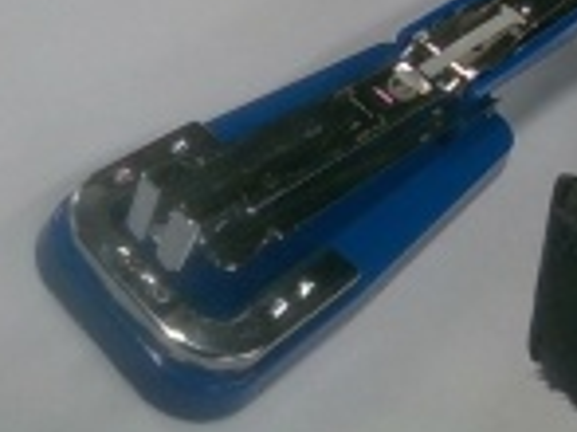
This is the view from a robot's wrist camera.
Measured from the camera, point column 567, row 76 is thirty centimetres away.
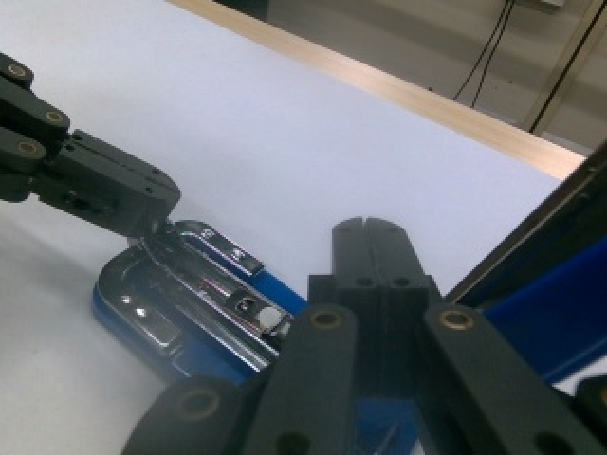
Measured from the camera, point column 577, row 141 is one hundred twenty-three centimetres away.
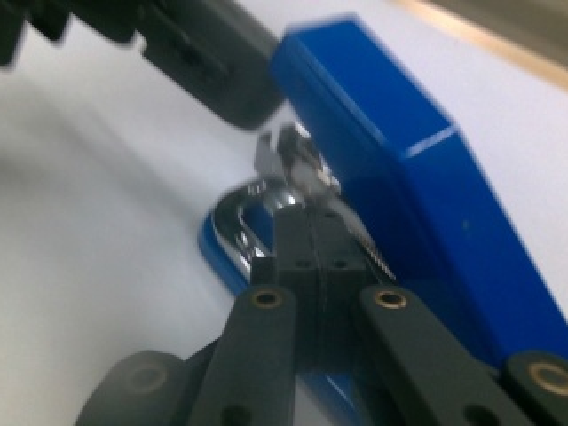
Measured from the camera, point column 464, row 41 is twenty-nine centimetres away.
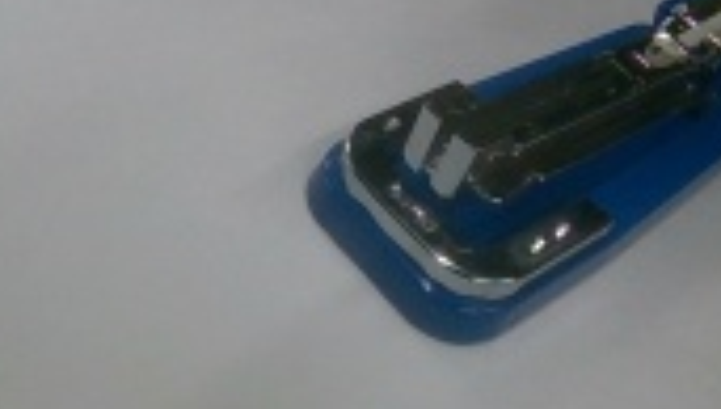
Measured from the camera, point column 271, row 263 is twenty centimetres away.
